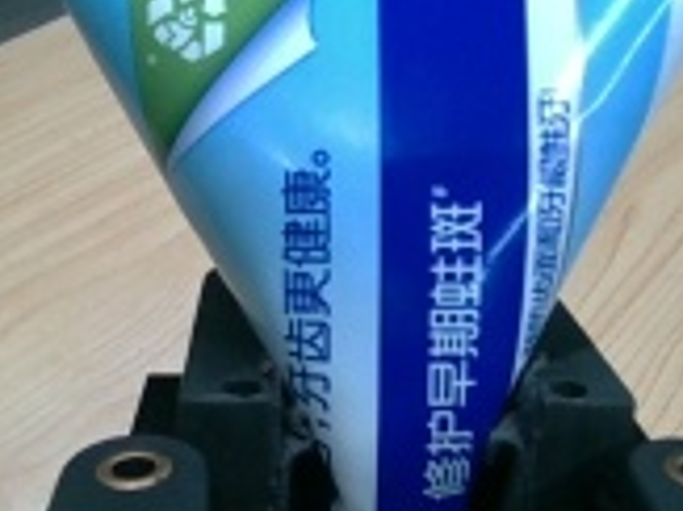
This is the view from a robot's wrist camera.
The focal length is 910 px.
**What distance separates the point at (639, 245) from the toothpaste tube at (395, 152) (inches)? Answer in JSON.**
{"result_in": 12}

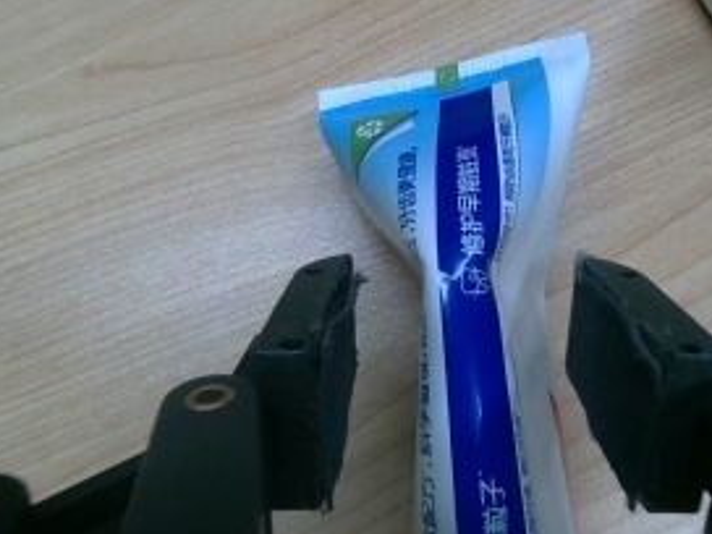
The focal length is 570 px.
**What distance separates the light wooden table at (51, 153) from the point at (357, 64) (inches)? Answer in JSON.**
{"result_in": 3}

